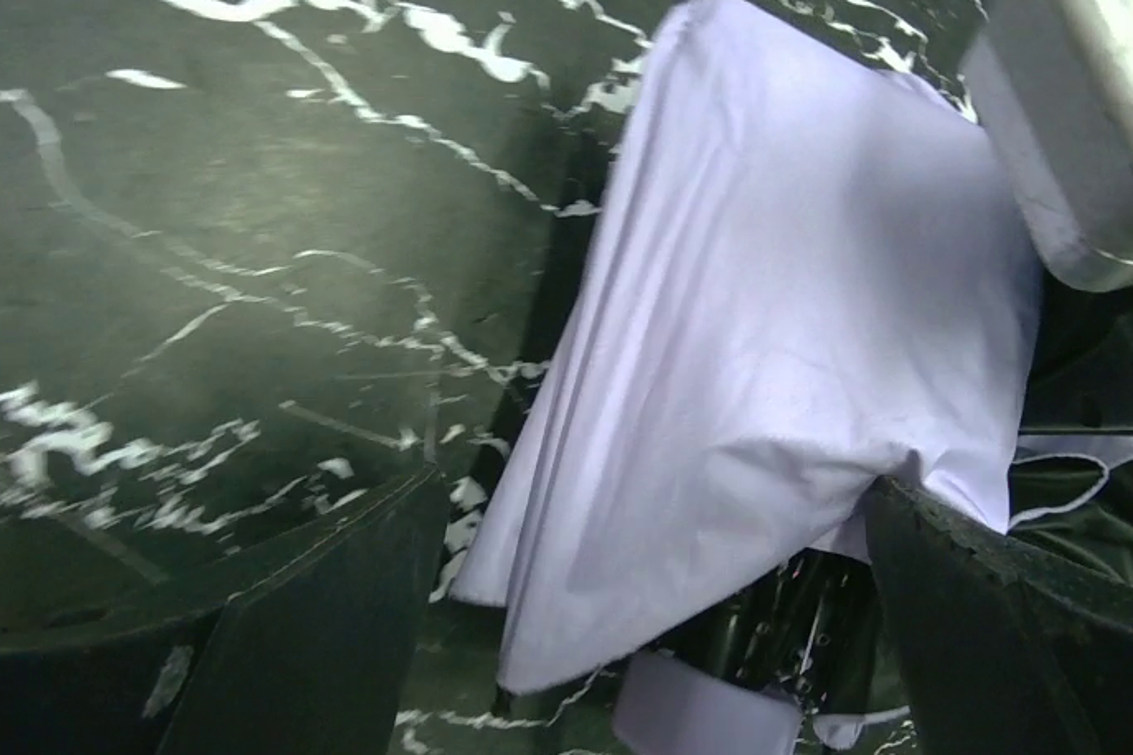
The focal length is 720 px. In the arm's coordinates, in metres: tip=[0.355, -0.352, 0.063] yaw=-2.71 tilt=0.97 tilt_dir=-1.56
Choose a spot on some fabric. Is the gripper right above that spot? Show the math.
Fabric: pixel (799, 345)
Spot straight below the gripper: (650, 487)
Offset right in the picture ≈ 0.017 m
Offset up in the picture ≈ 0.029 m
Picture right, in the arm's axes = (cos(yaw), sin(yaw)) = (cos(-2.71), sin(-2.71)) = (-0.908, -0.418)
Picture up, in the arm's axes = (-sin(yaw), cos(yaw)) = (0.418, -0.908)
Move = offset right · picture right + offset up · picture up = 0.017 · (-0.908, -0.418) + 0.029 · (0.418, -0.908) = (-0.003, -0.033) m
Goal = tip + move = (0.355, -0.352) + (-0.003, -0.033) = (0.352, -0.385) m
Length of the move = √((-0.003)² + (-0.033)²) = 0.033 m
Lined up (within 0.02 m)? 0.033 ≥ 0.02, so no
